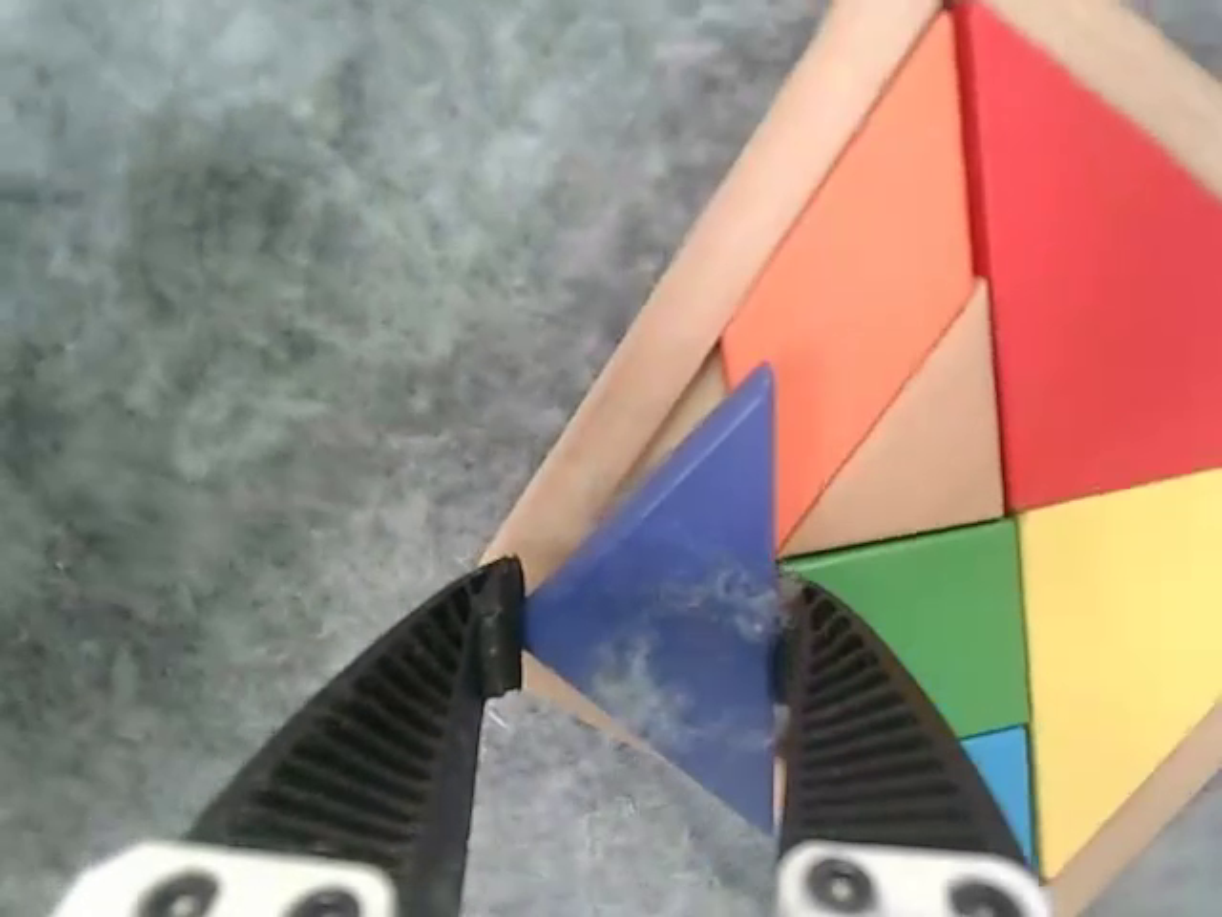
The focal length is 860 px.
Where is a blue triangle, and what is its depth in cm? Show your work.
Pixel: (676, 537)
Edges: (532, 594), (772, 600)
Size in pixels = sqrt((772 - 532)**2 + (600 - 594)**2) = 240 px
Actual size ~ 3.3 cm
Depth = focal length * actual size / size in pixels = 860 * 3.3 / 240 = 11.8 cm
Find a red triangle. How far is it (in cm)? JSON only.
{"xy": [1110, 289], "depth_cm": 12.2}
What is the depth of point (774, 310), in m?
0.122
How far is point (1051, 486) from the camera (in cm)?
12.9
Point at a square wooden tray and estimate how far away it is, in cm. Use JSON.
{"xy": [650, 363], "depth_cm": 12.7}
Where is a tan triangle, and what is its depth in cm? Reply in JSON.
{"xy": [917, 459], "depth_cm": 12.8}
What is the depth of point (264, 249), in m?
0.125
